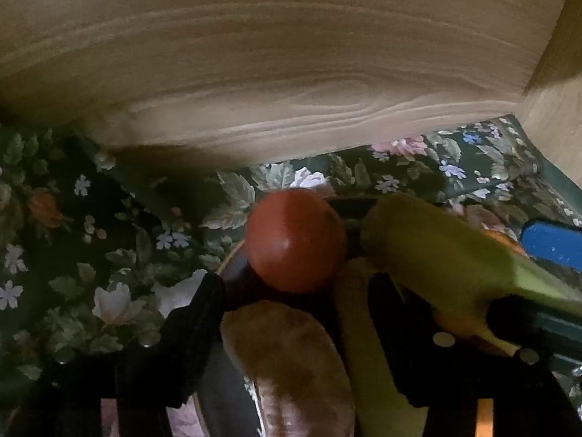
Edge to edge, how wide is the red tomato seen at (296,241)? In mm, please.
45 millimetres
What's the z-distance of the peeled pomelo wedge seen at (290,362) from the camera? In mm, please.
115 millimetres
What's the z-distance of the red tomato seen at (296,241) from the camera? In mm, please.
126 millimetres
